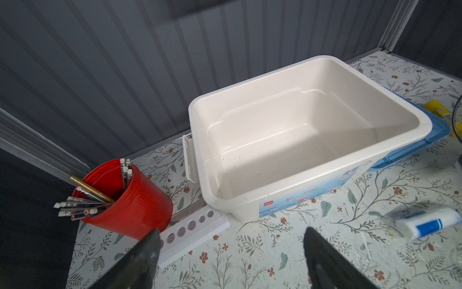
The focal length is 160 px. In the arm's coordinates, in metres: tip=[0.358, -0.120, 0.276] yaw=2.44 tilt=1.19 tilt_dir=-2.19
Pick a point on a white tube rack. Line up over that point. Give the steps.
White tube rack: pixel (195, 232)
Where the gripper would land: (258, 276)
Error right in the image ~ -0.108 m
Error up in the image ~ 0.061 m
Image right, in the arm's axes = (cos(yaw), sin(yaw)) = (cos(2.44), sin(2.44)) = (-0.764, 0.645)
Image up, in the arm's axes = (-sin(yaw), cos(yaw)) = (-0.645, -0.764)
Move = error right * image right + error up * image up = -0.108 * (-0.764, 0.645) + 0.061 * (-0.645, -0.764) = (0.043, -0.116) m
Goal = tip + move = (0.358, -0.120) + (0.043, -0.116) = (0.401, -0.236) m
Distance to move = sqrt(0.043**2 + (-0.116)**2) = 0.124 m
Lined up already (within 0.02 m)? 0.124 >= 0.02, so no
